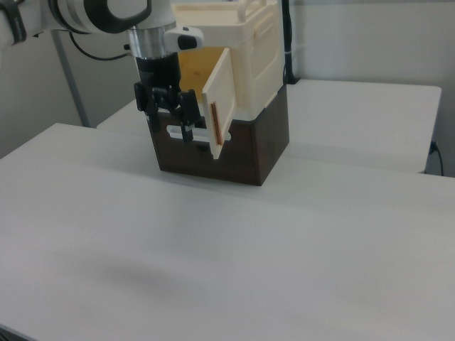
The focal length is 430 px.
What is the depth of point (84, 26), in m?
0.661
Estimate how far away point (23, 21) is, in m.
0.655
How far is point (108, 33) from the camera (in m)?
0.665
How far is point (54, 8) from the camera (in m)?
0.674
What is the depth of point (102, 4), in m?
0.623
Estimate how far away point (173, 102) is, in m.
0.795
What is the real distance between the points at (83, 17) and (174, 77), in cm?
19.0
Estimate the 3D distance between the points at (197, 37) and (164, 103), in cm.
13.5
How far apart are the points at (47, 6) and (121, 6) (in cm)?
13.3
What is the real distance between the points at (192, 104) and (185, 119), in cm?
3.6
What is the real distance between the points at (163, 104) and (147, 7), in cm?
18.2
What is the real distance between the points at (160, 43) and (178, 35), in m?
0.034
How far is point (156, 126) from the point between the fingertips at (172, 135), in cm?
4.5
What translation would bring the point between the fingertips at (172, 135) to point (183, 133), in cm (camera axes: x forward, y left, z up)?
-4.3, -2.6, -0.1
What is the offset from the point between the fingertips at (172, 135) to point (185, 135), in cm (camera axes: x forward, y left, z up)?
-4.3, -3.0, -0.3
